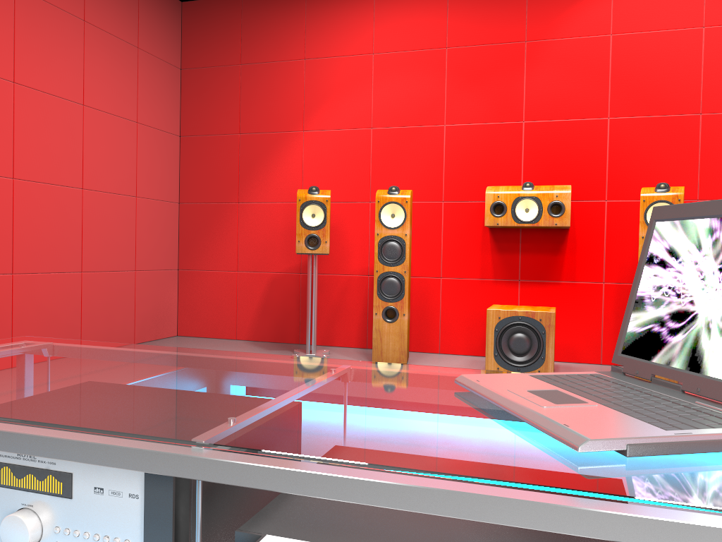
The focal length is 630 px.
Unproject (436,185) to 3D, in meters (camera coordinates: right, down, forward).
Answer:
(0.50, -0.56, 4.11)

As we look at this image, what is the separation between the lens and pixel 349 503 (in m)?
0.79

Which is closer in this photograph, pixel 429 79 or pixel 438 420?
pixel 438 420

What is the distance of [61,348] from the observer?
1.24m

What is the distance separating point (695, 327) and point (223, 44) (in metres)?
4.35

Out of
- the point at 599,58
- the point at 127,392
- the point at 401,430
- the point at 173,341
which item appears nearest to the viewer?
the point at 401,430

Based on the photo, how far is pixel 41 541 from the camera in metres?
0.77

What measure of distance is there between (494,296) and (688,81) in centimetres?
169

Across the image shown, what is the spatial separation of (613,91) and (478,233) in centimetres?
116

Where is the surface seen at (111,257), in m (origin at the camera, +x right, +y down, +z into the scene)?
(-1.60, -0.08, 4.01)

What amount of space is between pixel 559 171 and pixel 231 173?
89.9 inches

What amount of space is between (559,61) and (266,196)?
215cm

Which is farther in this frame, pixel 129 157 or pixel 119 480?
pixel 129 157

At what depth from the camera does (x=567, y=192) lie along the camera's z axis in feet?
12.0

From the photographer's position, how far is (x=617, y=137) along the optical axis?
377 cm

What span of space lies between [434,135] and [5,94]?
2.48m

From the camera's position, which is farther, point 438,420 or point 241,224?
point 241,224

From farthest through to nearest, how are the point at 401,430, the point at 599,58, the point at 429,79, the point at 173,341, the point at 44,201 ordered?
the point at 173,341, the point at 429,79, the point at 599,58, the point at 44,201, the point at 401,430

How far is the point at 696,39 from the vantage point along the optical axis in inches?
143

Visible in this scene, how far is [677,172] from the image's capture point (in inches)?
145

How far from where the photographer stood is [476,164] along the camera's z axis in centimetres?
403

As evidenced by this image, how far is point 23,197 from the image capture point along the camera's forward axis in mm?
3342

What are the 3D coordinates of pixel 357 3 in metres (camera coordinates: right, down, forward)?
(-0.02, -1.82, 4.25)
